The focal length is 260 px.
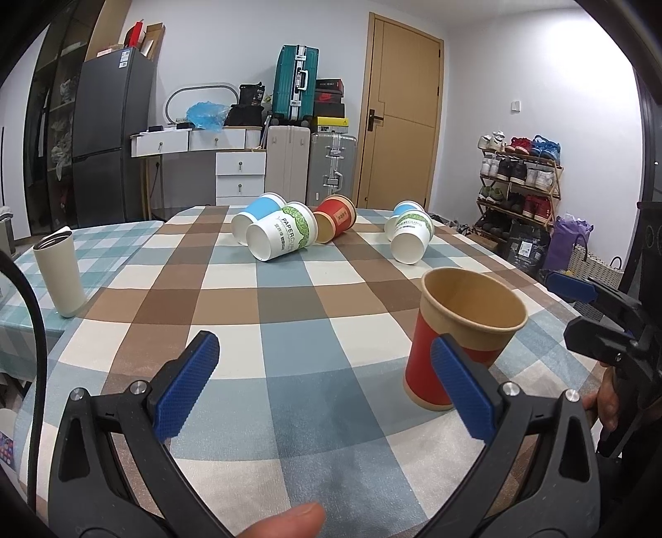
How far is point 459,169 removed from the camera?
89.91 inches

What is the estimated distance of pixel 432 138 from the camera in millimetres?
2453

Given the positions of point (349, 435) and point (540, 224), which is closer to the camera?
point (349, 435)

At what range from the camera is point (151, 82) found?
1395 mm

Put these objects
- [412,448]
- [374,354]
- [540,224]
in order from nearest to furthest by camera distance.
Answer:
1. [412,448]
2. [374,354]
3. [540,224]

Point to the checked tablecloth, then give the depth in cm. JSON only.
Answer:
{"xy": [289, 298], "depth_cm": 27.4}

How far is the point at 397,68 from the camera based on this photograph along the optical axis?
202.4cm

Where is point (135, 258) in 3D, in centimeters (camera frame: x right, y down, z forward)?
(-29.5, -0.5, 31.6)

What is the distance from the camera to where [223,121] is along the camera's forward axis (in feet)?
4.989

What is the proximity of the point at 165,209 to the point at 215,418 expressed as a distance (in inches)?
90.74

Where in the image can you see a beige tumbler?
(60,272)

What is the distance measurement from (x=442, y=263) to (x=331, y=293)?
0.229m

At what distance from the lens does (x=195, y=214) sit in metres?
0.549

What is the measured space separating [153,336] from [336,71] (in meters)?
2.530

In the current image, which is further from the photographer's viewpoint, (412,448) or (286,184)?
(286,184)

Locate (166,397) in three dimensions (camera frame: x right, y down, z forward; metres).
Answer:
(-0.051, 0.044, 0.061)

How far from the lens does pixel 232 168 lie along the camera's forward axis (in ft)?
5.266

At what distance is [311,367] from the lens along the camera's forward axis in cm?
18.7
